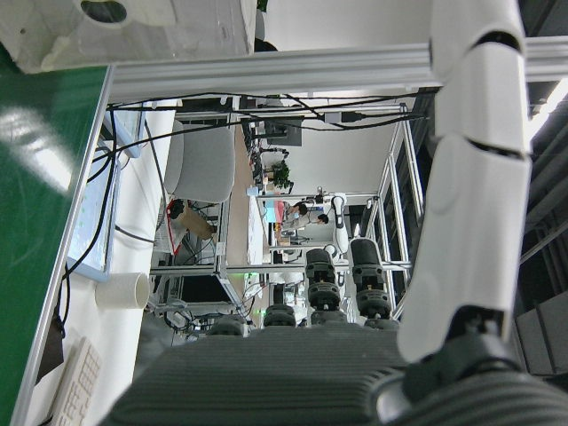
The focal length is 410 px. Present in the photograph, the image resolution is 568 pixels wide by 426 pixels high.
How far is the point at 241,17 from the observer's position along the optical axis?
0.949ft

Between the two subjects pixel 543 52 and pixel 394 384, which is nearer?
pixel 394 384

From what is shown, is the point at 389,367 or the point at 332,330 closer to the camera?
the point at 389,367

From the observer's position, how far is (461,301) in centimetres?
9.5

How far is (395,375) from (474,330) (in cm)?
2.4

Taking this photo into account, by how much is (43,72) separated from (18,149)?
76 millimetres

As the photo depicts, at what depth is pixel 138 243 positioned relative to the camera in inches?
46.19

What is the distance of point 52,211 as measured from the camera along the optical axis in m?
0.326

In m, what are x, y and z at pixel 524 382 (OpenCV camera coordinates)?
(0.049, 0.034, 0.084)

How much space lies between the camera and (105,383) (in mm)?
957

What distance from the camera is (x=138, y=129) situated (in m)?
0.989

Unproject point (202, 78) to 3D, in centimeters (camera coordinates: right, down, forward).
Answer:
(-11.8, -19.7, 59.1)

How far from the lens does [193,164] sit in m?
1.952

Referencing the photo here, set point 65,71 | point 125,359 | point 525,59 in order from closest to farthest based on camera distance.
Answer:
point 65,71, point 525,59, point 125,359

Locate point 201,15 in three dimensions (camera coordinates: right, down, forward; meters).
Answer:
(-0.058, -0.137, 0.281)

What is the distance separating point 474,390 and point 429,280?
1.08 inches

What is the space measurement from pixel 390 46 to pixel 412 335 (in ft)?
1.873

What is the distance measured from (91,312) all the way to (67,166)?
25.94 inches

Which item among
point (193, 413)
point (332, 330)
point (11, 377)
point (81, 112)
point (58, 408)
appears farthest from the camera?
point (58, 408)

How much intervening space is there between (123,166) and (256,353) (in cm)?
106.3

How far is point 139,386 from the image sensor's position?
104 mm

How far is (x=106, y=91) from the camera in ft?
1.444

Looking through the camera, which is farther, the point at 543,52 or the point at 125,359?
the point at 125,359
